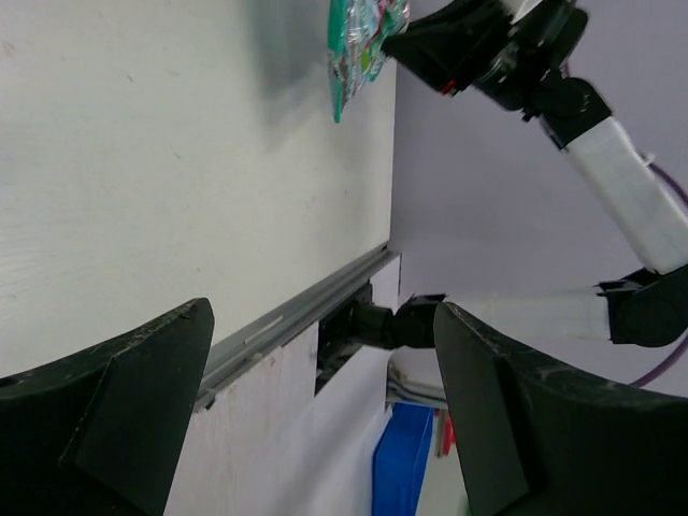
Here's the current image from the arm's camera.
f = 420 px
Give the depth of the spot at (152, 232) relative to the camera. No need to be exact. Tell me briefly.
It's about 279 millimeters away.
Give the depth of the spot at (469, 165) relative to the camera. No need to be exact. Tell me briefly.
It's about 783 millimeters away.
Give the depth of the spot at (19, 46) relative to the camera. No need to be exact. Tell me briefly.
It's about 194 millimeters away.
